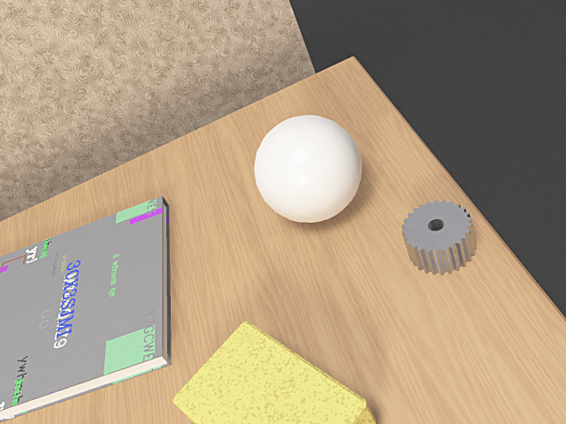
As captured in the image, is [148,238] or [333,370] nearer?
[333,370]

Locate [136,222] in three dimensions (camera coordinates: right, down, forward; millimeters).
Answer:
(-105, 7, 454)

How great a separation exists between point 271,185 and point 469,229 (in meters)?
0.114

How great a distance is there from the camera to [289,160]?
0.364 metres

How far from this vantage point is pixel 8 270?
1.529ft

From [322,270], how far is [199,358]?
8.8cm

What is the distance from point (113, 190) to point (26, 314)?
127 mm

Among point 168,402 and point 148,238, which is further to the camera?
point 148,238

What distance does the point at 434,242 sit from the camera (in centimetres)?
33.8

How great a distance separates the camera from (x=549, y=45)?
5.161 feet

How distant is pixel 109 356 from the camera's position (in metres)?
0.374

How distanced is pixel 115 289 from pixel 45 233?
125mm

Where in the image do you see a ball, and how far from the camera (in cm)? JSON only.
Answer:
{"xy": [308, 169], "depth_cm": 36.2}

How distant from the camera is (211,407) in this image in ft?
0.999

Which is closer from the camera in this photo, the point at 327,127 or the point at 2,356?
the point at 327,127

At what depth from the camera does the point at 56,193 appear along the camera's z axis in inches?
37.37

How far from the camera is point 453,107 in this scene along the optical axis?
1.536m

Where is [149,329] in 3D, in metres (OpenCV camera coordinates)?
(-0.079, 0.070, 0.377)
